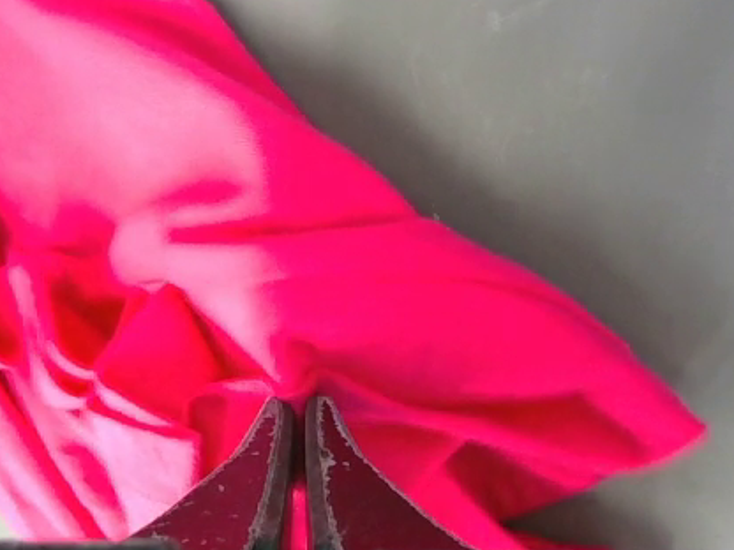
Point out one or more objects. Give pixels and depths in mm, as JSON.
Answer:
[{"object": "t-shirt", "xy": [373, 279], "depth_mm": 146}]

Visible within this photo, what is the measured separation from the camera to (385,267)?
5.75 inches

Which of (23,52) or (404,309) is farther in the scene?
(23,52)

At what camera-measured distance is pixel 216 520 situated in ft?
0.262

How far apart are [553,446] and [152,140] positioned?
11.7 cm

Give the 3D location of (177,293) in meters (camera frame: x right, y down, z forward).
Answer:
(-0.048, 0.005, 0.173)

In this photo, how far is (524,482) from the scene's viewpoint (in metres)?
0.164

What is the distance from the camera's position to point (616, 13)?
13.3 centimetres

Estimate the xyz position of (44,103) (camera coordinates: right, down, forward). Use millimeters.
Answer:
(-93, -49, 195)

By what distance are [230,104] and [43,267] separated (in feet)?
0.280

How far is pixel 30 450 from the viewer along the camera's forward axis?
0.787 feet

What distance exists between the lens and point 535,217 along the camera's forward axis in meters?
0.152

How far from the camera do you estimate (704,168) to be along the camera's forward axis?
5.31 inches

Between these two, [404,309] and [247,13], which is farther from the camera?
[247,13]

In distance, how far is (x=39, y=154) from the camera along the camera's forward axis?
8.11 inches

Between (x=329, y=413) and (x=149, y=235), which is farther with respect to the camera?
(x=149, y=235)

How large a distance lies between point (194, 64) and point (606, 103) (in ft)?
0.295
